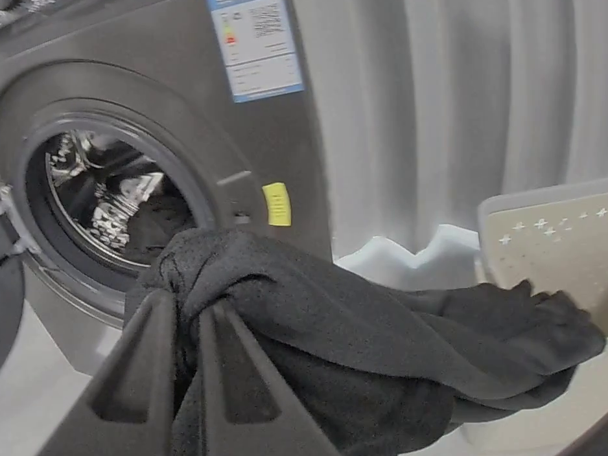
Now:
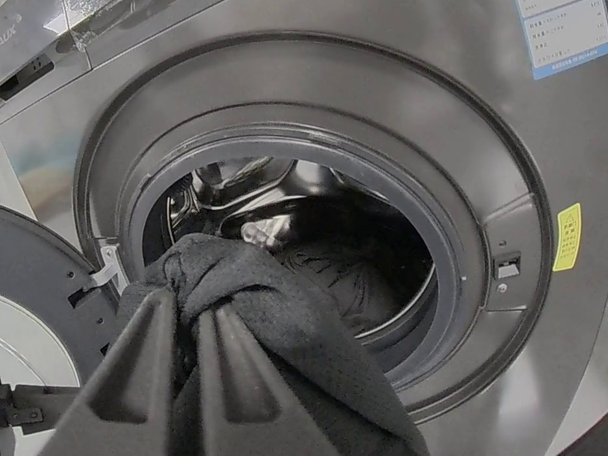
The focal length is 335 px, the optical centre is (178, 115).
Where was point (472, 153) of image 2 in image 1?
[205, 144]
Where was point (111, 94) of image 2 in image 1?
[2, 84]
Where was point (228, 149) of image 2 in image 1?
[75, 125]
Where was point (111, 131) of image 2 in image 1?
[3, 108]
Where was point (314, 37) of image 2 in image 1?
[111, 65]
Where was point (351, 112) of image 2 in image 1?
[134, 110]
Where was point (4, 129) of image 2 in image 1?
out of view
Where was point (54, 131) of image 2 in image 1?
out of view
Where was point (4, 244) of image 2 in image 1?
out of view
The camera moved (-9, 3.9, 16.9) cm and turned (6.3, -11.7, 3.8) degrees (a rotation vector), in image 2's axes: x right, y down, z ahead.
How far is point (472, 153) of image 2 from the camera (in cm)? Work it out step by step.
Same point in image 1: (205, 144)
Lens distortion: too large to triangulate
Depth ~ 17.7 cm
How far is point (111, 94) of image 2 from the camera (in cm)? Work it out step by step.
Same point in image 1: (2, 84)
Lens distortion: too large to triangulate
Depth ~ 30.3 cm
